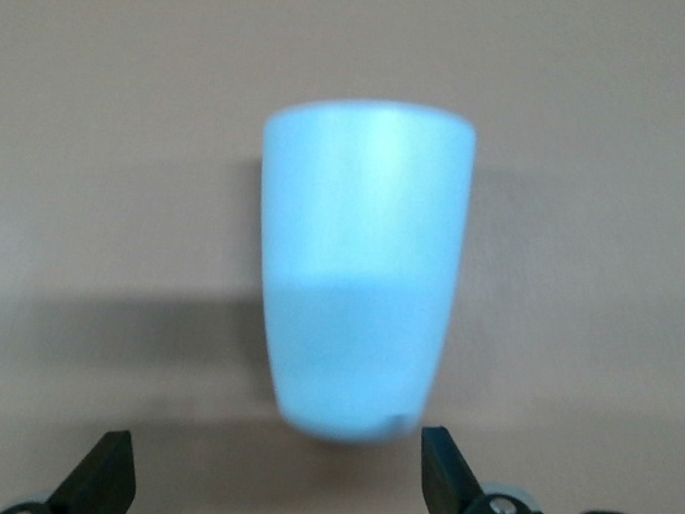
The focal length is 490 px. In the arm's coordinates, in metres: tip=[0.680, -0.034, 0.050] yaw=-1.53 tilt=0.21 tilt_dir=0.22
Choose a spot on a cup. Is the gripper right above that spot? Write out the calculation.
Cup: pixel (365, 268)
Where the gripper would land: (290, 411)
Gap right in the image ≈ 0.028 m
Gap up in the image ≈ 0.056 m
Image right, in the arm's axes = (cos(yaw), sin(yaw)) = (cos(-1.53), sin(-1.53)) = (0.041, -0.999)
Image up, in the arm's axes = (-sin(yaw), cos(yaw)) = (0.999, 0.041)
Move = gap right · image right + gap up · image up = 0.028 · (0.041, -0.999) + 0.056 · (0.999, 0.041) = (0.057, -0.026) m
Goal = tip + move = (0.680, -0.034) + (0.057, -0.026) = (0.737, -0.060) m
Length of the move = √(0.057² + (-0.026)²) = 0.063 m
Lined up (within 0.02 m)? 0.063 ≥ 0.02, so no
